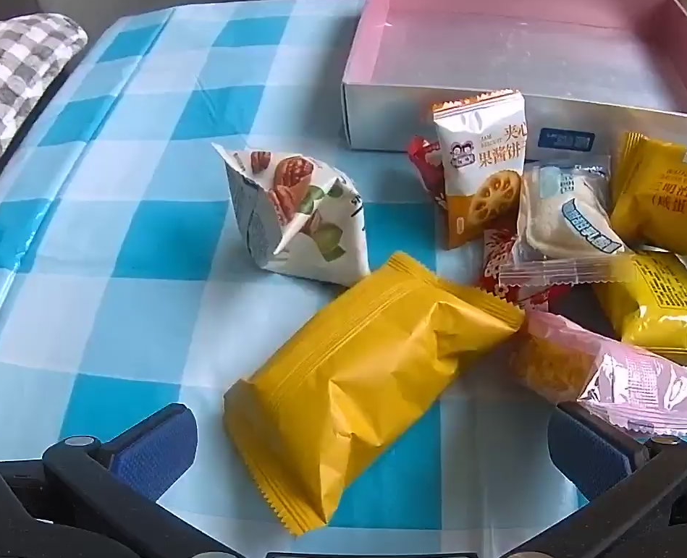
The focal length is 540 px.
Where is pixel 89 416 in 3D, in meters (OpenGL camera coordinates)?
(-0.115, -0.061, -0.219)

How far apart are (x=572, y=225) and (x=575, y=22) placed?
0.300 metres

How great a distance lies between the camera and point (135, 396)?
225 mm

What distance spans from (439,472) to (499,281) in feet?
0.254

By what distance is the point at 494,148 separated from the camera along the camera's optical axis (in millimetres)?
238

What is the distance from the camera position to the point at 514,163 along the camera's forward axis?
0.806 feet

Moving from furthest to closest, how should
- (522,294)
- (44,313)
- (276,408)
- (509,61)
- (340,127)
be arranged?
(509,61) → (340,127) → (44,313) → (522,294) → (276,408)

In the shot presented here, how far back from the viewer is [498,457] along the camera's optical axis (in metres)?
0.198

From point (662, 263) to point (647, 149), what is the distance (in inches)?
2.32

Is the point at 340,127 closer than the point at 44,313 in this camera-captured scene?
No

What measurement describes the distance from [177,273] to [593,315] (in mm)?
201

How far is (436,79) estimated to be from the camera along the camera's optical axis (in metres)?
0.349

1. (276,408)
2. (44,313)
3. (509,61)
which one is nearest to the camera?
(276,408)

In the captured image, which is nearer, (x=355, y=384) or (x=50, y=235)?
(x=355, y=384)

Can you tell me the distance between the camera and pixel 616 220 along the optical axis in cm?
22.2

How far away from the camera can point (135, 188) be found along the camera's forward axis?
0.305m

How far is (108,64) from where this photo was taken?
1.320ft

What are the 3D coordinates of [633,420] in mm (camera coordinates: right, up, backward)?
(84, -42, -138)

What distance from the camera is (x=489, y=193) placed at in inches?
9.75

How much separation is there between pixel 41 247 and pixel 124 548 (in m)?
0.268

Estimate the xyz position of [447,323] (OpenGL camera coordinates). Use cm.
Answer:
(3.8, -1.6, -19.8)

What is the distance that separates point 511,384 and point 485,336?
0.106 ft
